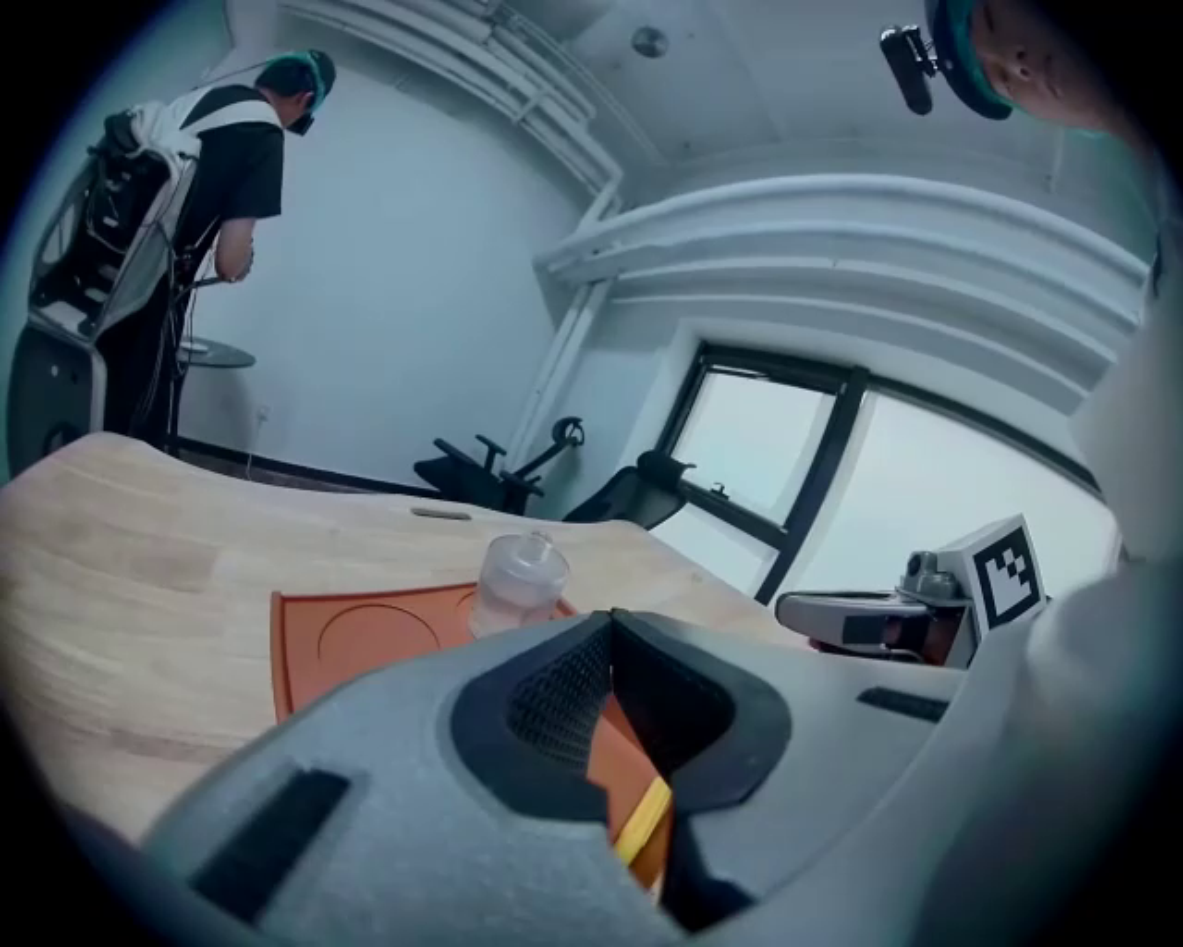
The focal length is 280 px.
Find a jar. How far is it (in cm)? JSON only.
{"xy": [522, 579], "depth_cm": 18.2}
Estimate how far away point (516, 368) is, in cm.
202.4
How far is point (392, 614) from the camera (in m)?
0.17
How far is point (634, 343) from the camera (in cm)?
166.5
